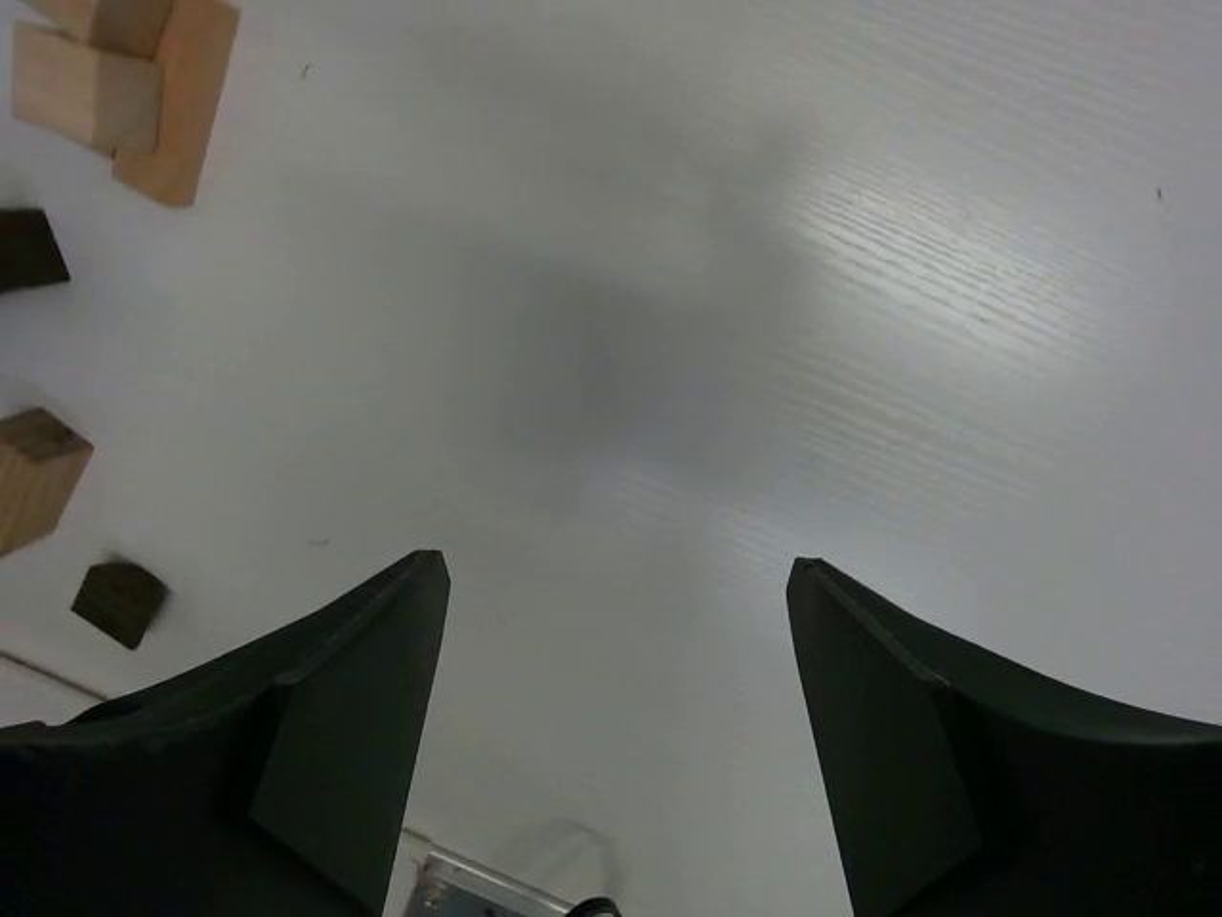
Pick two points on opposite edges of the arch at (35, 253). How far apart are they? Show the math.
Real span ≈ 3.2 cm
Edges: (35, 209), (35, 287)
Span in pixels = 287 - 209 = 78 px
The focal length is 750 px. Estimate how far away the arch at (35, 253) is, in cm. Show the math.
Depth = focal length · real span / span in pixels = 750 · 3.2 / 78 = 30.8 cm
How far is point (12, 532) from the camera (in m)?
0.328
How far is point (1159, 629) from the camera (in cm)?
28.7
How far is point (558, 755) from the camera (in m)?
0.353
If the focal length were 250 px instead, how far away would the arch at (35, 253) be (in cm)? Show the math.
Depth = focal length · real span / span in pixels = 250 · 3.2 / 78 = 10.3 cm
